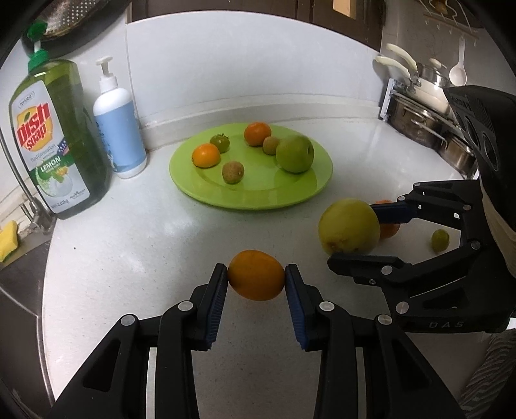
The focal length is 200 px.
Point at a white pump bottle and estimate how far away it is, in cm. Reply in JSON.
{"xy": [119, 119], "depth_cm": 18.7}
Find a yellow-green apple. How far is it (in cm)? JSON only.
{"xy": [347, 226], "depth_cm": 12.6}
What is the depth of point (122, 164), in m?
0.23
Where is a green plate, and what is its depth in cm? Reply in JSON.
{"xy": [289, 189], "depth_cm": 21.9}
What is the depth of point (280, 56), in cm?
30.2
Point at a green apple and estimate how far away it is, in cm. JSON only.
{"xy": [295, 154], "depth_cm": 22.3}
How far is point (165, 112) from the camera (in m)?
0.29
